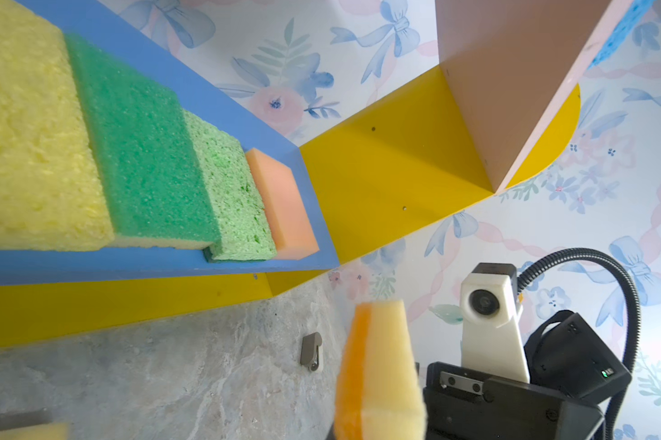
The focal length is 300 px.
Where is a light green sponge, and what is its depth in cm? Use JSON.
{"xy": [235, 198], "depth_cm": 25.8}
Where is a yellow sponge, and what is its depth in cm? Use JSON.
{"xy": [21, 185], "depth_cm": 12.7}
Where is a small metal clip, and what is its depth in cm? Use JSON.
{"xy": [310, 349], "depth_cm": 55.2}
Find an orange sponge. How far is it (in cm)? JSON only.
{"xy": [295, 241], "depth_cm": 30.5}
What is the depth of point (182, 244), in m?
0.20
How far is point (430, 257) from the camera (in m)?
0.80
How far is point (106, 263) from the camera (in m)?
0.16
